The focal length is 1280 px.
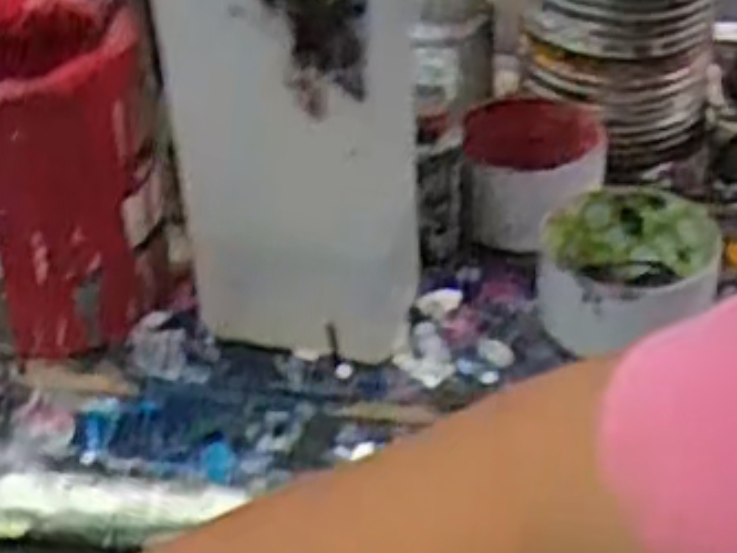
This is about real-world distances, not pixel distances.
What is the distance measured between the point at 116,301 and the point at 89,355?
1.12 inches

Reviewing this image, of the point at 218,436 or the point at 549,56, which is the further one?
the point at 549,56

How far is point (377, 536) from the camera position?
0.997 ft

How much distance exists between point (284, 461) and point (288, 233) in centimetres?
10.3

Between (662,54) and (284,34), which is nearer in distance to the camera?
(284,34)

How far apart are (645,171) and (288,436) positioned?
258 mm

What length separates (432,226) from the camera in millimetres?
631

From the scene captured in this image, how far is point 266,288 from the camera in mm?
591

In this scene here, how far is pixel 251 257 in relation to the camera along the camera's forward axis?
582mm

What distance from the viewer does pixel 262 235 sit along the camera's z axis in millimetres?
570

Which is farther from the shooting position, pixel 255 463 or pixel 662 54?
pixel 662 54

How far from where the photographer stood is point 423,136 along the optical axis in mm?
611

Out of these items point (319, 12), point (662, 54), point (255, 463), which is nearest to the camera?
point (319, 12)

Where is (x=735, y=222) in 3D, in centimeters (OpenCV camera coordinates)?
(19.0, -2.8, 66.3)

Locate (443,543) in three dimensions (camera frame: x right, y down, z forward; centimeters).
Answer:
(1.7, 6.1, 29.9)

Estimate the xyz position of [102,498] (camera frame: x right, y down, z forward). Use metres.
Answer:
(-0.101, 0.085, 0.495)

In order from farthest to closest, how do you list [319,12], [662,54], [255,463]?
[662,54] > [255,463] > [319,12]

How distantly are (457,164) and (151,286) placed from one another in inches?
6.46

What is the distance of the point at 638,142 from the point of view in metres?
0.70

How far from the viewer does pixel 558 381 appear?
311 millimetres

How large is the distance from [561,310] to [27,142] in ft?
0.82

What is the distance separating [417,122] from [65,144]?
0.16 meters

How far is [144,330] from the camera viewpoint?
0.64 metres
